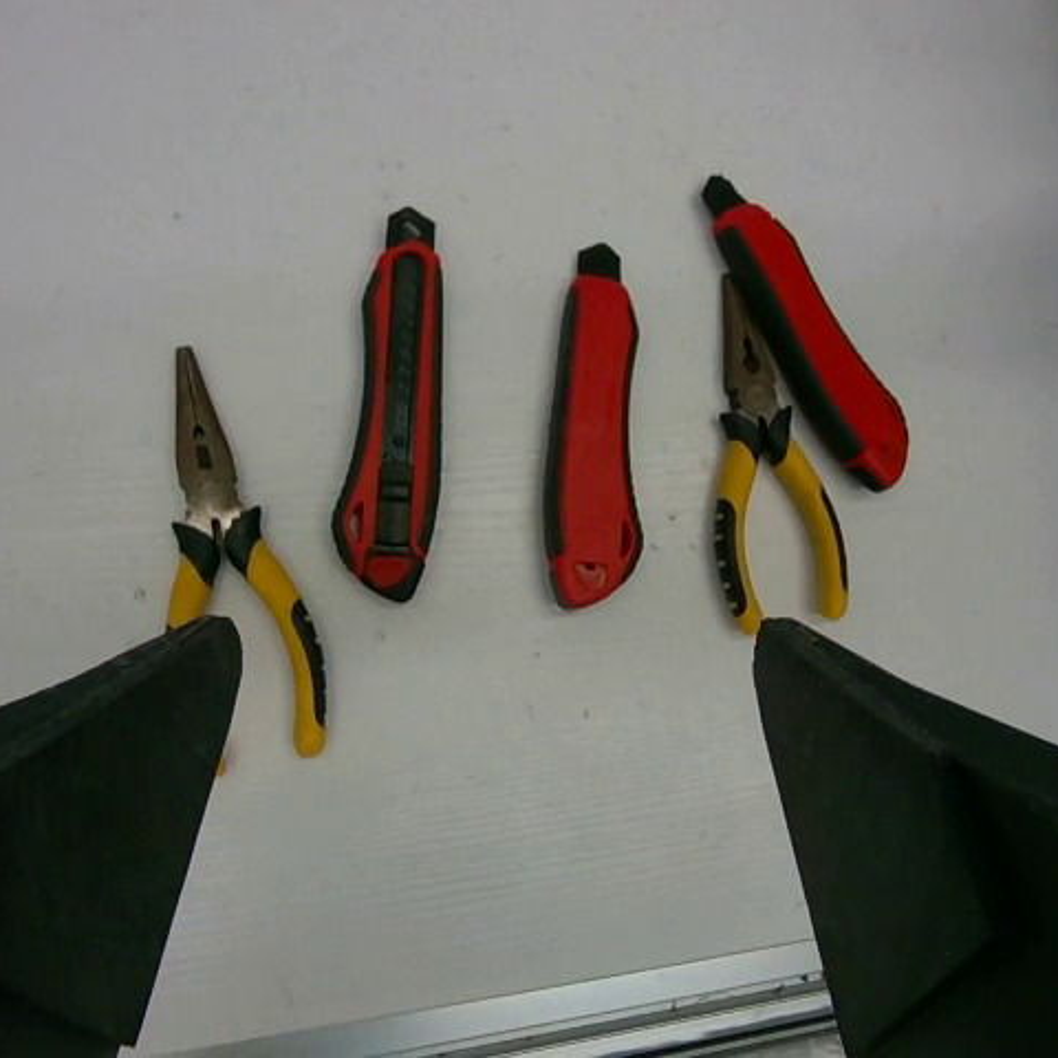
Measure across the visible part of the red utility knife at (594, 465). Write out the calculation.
Actual size ≈ 15.4 cm
Opposite edges: (594, 247), (594, 602)
Apparent size = 602 − 247 = 355 px
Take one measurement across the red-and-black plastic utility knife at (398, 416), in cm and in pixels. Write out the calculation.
Actual size ≈ 15.1 cm
Opposite edges: (374, 589), (426, 220)
Apparent size = √((426 − 374)² + (589 − 220)²) = 373 px
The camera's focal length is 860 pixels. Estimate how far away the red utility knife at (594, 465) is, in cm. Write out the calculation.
Depth = focal length × actual size ÷ apparent size = 860 × 15.4 ÷ 355 = 37.3 cm
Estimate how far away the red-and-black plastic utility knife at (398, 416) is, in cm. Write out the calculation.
Depth = focal length × actual size ÷ apparent size = 860 × 15.1 ÷ 373 = 34.8 cm
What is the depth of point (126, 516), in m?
0.326
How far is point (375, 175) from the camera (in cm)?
36.2
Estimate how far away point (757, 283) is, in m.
0.375
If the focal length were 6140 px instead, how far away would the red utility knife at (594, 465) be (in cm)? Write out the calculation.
Depth = focal length × actual size ÷ apparent size = 6140 × 15.4 ÷ 355 = 266.4 cm
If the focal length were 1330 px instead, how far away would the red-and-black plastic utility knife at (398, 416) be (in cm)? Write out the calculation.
Depth = focal length × actual size ÷ apparent size = 1330 × 15.1 ÷ 373 = 53.8 cm
